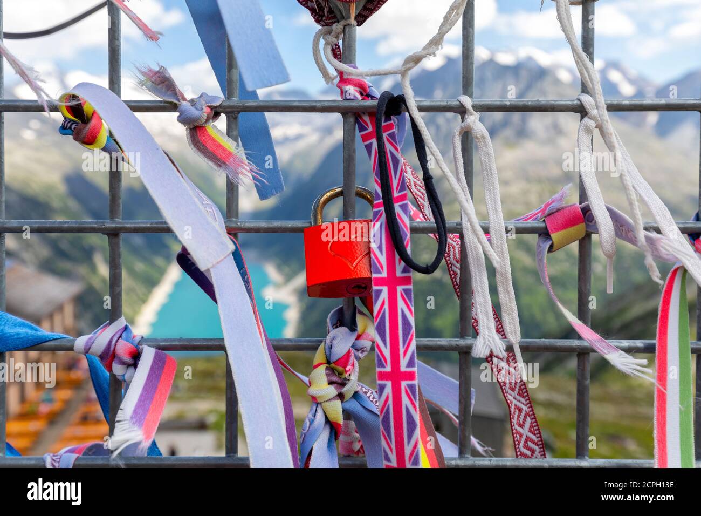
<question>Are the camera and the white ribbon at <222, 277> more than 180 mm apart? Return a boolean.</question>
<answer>True</answer>
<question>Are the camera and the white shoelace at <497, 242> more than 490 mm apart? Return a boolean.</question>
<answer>False</answer>
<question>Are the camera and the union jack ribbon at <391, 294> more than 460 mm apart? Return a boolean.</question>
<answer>False</answer>
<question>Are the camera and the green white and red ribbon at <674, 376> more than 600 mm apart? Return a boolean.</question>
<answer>False</answer>
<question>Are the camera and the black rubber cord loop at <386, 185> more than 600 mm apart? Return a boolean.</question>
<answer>False</answer>
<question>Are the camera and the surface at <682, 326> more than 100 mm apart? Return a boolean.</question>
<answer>True</answer>
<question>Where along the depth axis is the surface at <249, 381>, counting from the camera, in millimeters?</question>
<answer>~320 mm.</answer>
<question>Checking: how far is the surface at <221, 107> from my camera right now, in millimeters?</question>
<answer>~355 mm.</answer>
